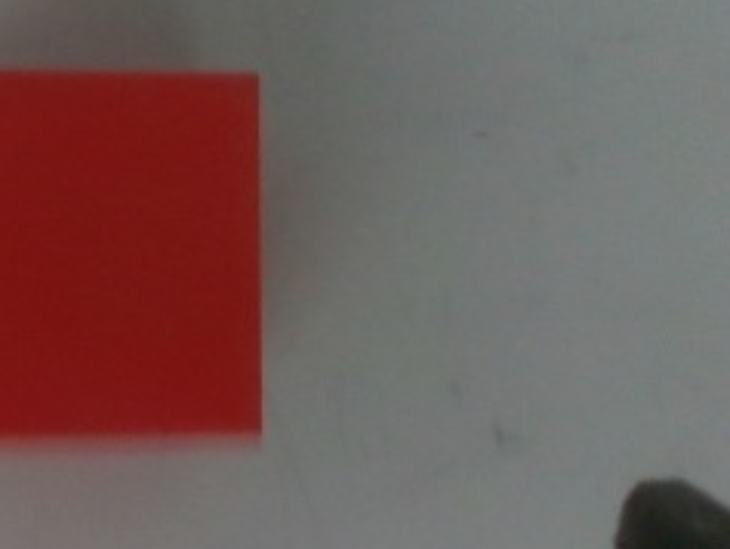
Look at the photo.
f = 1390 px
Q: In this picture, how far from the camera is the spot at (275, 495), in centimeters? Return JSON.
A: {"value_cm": 24.5}
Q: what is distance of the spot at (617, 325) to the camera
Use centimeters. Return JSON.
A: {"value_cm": 26.3}
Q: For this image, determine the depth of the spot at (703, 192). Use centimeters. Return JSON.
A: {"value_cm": 26.9}
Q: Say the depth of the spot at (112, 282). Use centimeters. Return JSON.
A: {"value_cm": 18.8}
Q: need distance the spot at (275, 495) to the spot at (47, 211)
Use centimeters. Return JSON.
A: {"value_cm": 8.0}
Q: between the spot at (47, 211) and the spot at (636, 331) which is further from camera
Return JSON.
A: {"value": "spot at (636, 331)"}
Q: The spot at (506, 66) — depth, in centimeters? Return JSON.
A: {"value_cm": 26.0}
